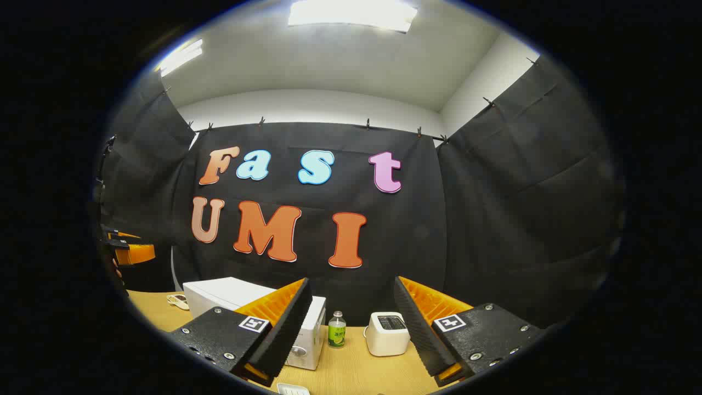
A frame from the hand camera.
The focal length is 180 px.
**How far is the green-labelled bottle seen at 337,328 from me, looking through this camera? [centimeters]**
Approximately 44.4 cm.

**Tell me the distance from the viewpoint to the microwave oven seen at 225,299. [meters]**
Approximately 0.331 m.

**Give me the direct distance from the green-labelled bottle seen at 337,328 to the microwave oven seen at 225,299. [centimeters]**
Approximately 38.4 cm.

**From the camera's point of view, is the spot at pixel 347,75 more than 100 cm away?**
Yes.

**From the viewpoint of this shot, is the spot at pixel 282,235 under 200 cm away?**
Yes.

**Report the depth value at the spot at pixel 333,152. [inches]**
Approximately 37.1 in.

